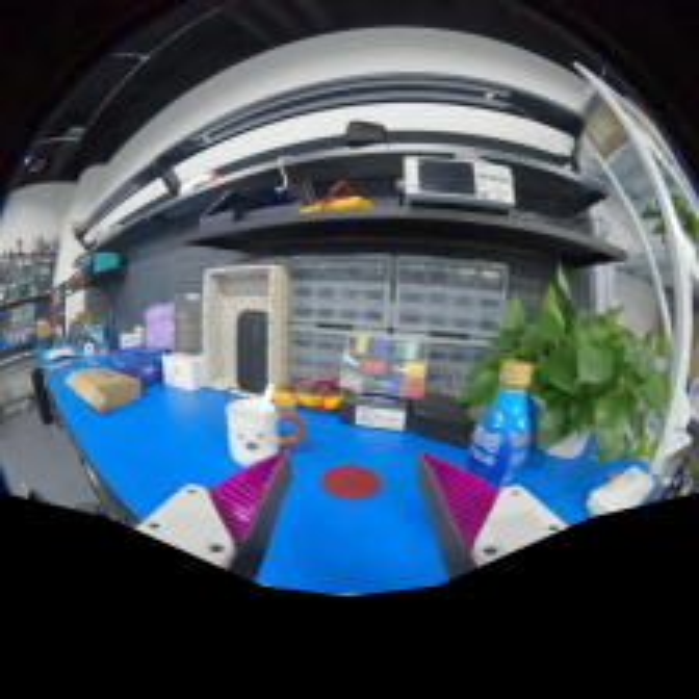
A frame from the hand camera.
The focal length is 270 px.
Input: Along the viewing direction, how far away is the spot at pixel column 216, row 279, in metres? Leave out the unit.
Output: 0.717
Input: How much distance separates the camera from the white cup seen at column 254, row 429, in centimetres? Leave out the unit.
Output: 37.0
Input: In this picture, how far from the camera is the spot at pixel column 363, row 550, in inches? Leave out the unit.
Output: 9.6
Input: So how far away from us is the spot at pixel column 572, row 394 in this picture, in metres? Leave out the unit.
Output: 0.286
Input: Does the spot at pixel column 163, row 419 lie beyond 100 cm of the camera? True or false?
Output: False
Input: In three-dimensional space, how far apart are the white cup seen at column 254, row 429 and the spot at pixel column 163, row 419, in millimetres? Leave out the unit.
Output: 308
